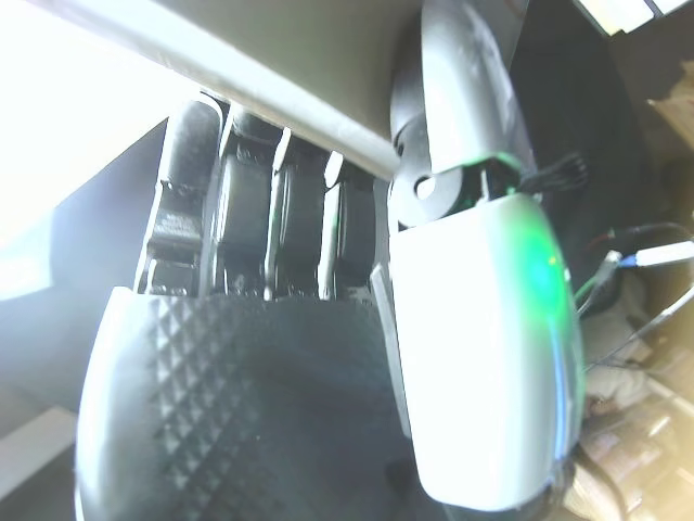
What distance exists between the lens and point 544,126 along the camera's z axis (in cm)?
79.4
